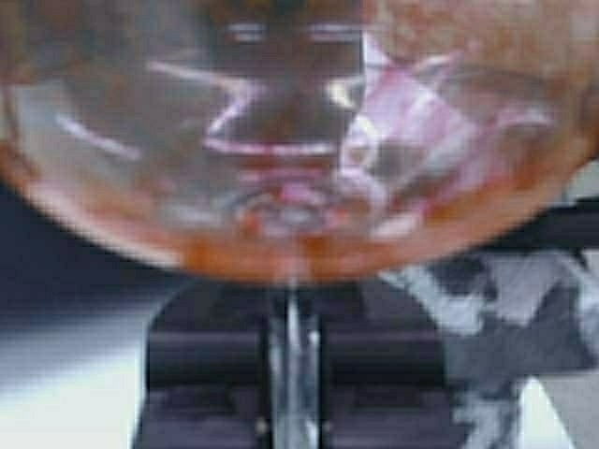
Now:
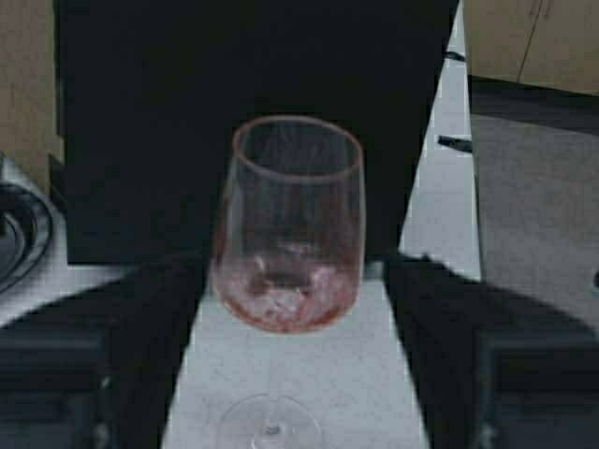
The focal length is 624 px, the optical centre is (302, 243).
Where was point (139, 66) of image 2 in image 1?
out of view
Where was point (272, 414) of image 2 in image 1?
out of view
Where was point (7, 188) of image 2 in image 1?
out of view
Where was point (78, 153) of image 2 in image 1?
out of view
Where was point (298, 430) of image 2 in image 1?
out of view
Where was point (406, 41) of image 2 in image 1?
out of view
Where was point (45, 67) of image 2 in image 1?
out of view
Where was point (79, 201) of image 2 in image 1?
out of view
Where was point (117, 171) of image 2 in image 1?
out of view
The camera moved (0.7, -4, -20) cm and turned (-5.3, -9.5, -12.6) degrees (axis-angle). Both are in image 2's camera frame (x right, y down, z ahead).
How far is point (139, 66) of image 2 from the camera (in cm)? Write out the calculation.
Match in image 1: out of view, so can't triangulate
Depth by eye ≈ 44.1 cm
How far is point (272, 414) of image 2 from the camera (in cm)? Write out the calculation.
Match in image 1: out of view, so can't triangulate
Depth by eye ≈ 42.0 cm
